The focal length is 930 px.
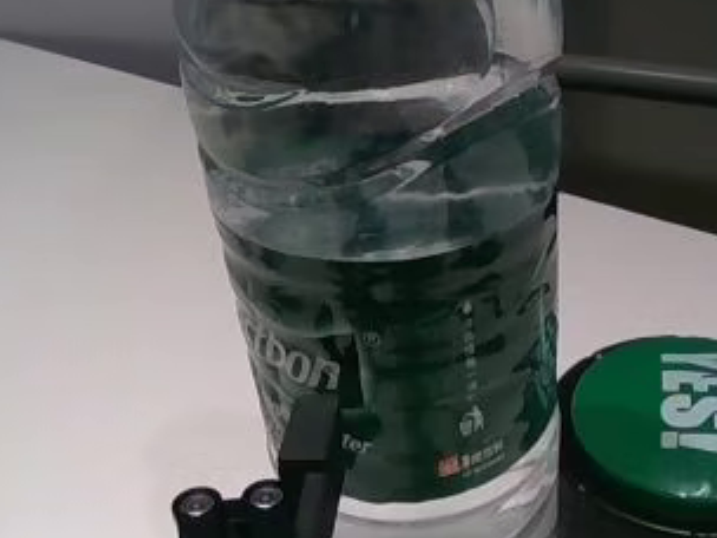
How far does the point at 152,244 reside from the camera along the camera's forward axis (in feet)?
1.312

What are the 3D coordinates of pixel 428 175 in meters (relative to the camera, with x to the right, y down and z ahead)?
(0.010, -0.013, 0.128)

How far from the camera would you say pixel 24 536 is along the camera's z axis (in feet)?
0.876

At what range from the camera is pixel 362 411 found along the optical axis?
15.0 cm

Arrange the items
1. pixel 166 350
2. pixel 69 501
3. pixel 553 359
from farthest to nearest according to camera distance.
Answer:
pixel 166 350 → pixel 69 501 → pixel 553 359

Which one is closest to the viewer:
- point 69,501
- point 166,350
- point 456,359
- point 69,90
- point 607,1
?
point 456,359

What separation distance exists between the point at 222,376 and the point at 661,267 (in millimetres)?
166

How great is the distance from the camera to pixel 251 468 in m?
0.279

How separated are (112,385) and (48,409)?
0.068 ft

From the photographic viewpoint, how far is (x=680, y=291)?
1.079 ft

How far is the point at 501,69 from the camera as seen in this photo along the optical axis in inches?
4.97

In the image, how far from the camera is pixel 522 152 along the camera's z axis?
5.28 inches

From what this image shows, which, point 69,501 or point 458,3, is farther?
point 69,501

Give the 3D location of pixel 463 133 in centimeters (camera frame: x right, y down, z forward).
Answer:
(1.5, -1.8, 12.7)

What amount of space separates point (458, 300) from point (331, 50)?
4.2 centimetres

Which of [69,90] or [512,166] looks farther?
[69,90]

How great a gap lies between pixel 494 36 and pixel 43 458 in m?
0.222

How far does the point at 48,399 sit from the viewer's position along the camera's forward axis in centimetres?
31.9

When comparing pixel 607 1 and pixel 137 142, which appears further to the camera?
pixel 607 1

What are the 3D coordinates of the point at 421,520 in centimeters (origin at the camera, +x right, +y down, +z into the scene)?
(1.1, 4.5, 16.4)

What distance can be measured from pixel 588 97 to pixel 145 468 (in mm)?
690

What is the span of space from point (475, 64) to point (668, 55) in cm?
74.1

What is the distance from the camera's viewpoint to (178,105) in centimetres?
52.7
